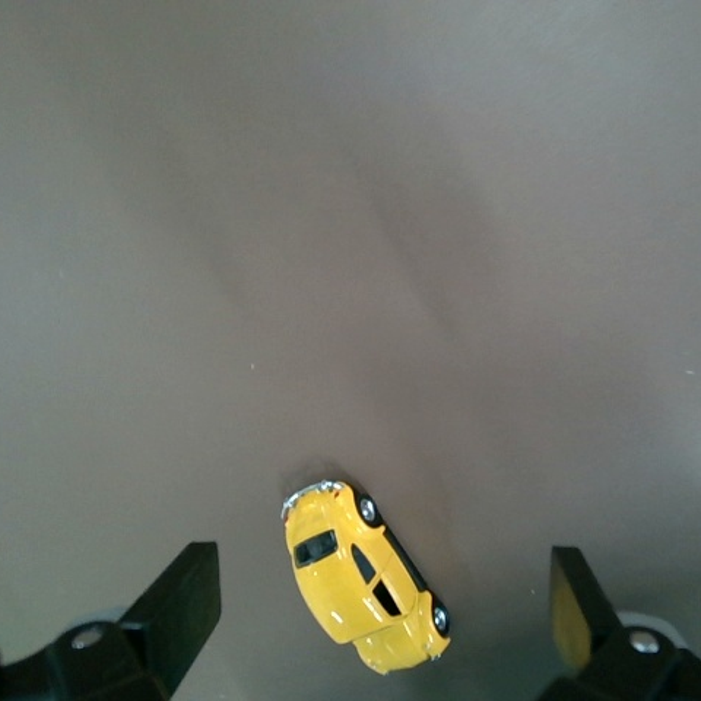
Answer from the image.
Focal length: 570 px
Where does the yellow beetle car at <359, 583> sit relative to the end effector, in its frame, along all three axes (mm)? left: 19, down: 57, forward: 90
